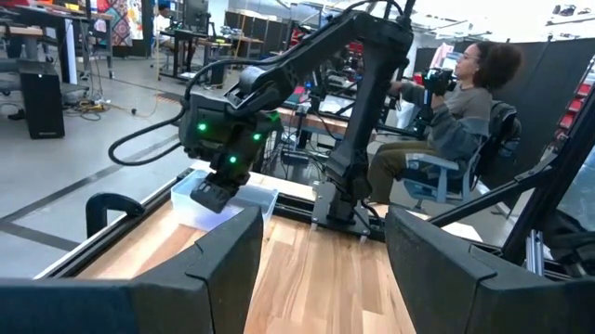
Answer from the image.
Taking the surface at <204, 262> as the reference, the surface at <270, 61> is farther away by 15.4in.
Taking the surface at <440, 23> as the reference, the surface at <152, 68> is farther away by 71.8in.
Taking the surface at <149, 224> as the reference, the surface at <462, 89> is farther away by 43.3in.
The surface at <493, 311> is at a depth of 2.2in.
Measured in 3D, the distance from the surface at <493, 311> to the surface at <270, 61> is 17.6in.
